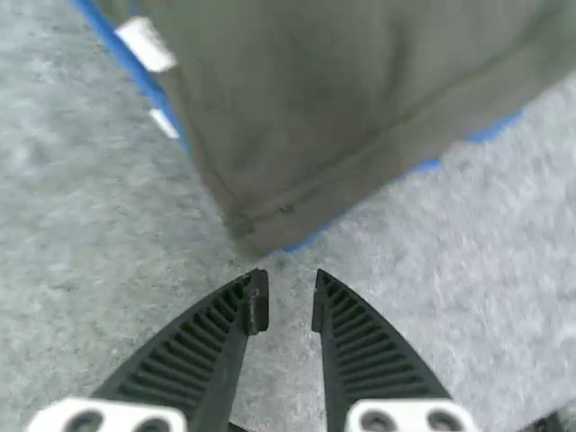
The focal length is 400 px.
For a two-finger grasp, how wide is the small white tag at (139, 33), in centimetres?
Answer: 1.0 centimetres
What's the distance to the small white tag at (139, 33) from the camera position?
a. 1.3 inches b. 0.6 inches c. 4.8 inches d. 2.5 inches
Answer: c. 4.8 inches
